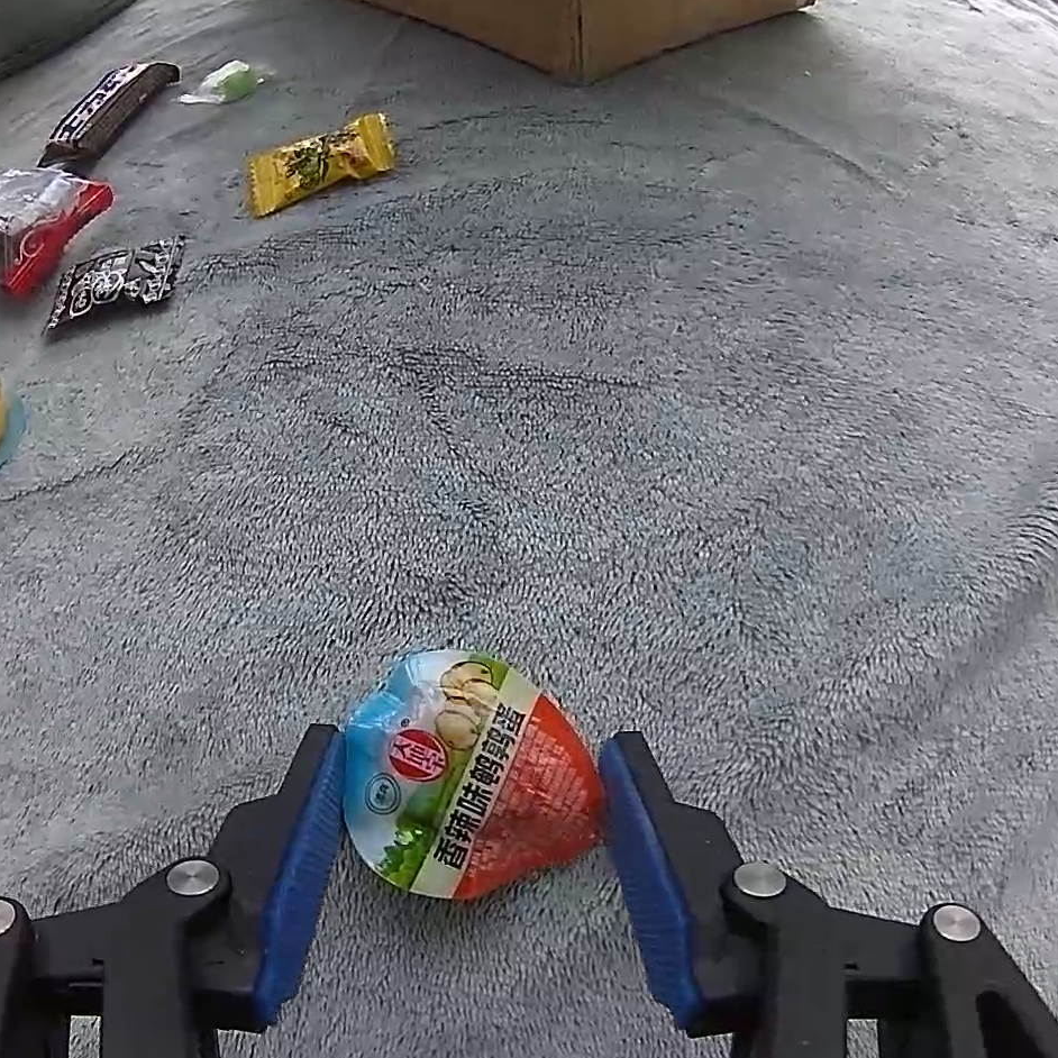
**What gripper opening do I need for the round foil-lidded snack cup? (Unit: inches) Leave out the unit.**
1.7

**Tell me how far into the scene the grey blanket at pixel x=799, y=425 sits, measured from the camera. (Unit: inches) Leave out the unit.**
5.6

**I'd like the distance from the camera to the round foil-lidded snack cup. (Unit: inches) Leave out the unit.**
4.3

